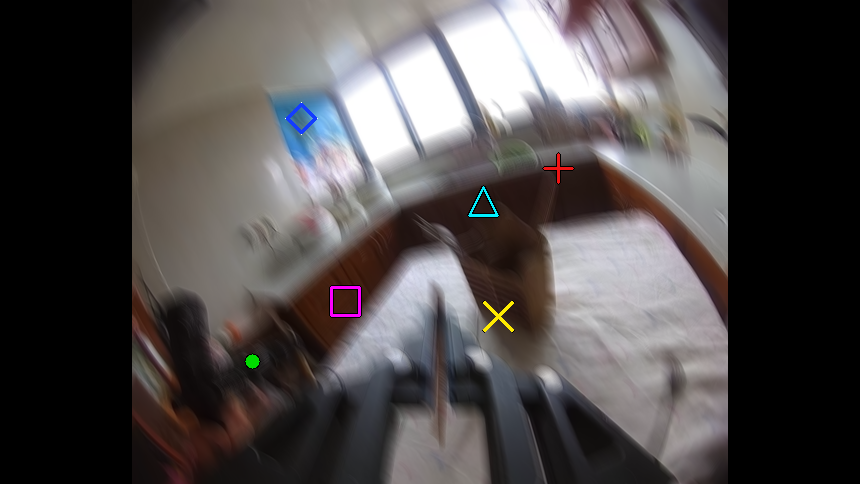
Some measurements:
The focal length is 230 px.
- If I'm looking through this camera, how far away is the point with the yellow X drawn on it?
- About 40.3 centimetres from the camera.
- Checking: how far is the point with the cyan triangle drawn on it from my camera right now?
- Around 145.1 centimetres.
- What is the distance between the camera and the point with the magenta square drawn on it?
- Estimated at 119.3 centimetres.
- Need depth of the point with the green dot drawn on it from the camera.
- Close to 14.2 centimetres.
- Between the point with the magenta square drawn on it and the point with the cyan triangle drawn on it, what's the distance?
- Roughly 105.2 centimetres in a straight line.
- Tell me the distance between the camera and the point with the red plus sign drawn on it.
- The point with the red plus sign drawn on it sits about 114.2 centimetres away.
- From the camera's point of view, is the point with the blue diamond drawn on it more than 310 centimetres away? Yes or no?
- No
